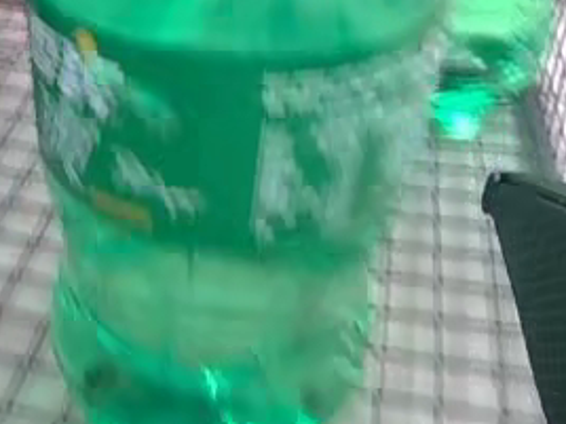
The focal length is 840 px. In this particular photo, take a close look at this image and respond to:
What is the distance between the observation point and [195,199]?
12.0 cm

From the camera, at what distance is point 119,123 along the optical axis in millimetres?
113

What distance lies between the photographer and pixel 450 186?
0.258m

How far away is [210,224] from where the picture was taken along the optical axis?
0.124 meters

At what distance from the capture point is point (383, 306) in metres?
0.219

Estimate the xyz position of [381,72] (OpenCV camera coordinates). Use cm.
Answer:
(1.3, -1.9, 11.6)

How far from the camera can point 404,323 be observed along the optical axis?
0.215 m

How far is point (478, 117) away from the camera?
0.280m

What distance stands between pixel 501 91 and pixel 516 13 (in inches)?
1.18

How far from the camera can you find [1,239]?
0.218 meters

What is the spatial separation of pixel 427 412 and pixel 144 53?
0.122 metres

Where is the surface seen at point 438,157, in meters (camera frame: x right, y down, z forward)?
(0.046, -0.018, 0.268)

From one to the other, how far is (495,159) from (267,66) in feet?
0.572

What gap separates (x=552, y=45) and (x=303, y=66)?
23.1cm

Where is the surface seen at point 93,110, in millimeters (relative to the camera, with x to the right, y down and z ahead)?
(-26, -14, 114)

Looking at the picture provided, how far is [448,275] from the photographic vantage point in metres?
0.231
